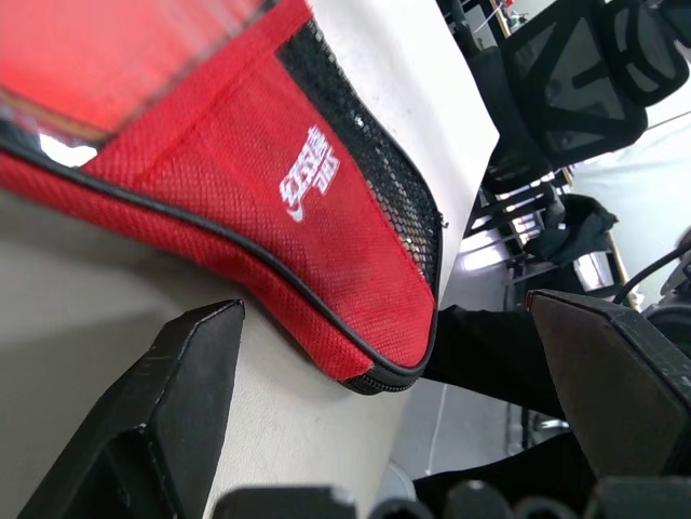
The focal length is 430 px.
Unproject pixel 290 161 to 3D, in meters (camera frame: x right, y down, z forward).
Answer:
(-0.016, -0.030, 0.125)

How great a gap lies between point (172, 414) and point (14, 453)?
3.8 centimetres

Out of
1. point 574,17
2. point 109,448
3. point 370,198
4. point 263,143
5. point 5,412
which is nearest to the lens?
point 109,448

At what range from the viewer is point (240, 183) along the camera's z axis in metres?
0.10

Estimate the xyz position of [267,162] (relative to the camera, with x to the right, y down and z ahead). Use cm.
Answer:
(-2.1, -2.7, 11.5)

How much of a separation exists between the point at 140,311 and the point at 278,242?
3.6 cm

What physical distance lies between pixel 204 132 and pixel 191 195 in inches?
0.71

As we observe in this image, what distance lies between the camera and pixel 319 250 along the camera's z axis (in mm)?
124

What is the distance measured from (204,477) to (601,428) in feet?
0.23

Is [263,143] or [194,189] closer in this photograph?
[194,189]

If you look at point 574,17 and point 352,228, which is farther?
point 574,17

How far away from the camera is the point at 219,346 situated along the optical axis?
0.08m

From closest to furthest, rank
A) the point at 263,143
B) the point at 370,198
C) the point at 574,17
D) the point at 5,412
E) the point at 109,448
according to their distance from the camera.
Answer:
1. the point at 109,448
2. the point at 5,412
3. the point at 263,143
4. the point at 370,198
5. the point at 574,17

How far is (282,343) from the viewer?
129mm

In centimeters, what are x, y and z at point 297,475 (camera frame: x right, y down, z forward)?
(-1.4, 6.2, 12.2)

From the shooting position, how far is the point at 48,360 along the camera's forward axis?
3.23 inches

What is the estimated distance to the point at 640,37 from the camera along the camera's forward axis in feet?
2.86

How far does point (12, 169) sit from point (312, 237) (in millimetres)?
71

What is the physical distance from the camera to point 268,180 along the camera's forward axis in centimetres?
11.3

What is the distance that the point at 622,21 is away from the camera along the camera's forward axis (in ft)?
2.87

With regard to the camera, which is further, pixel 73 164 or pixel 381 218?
pixel 381 218

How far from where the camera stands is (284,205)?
11.6 centimetres

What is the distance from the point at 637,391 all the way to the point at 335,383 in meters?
0.10
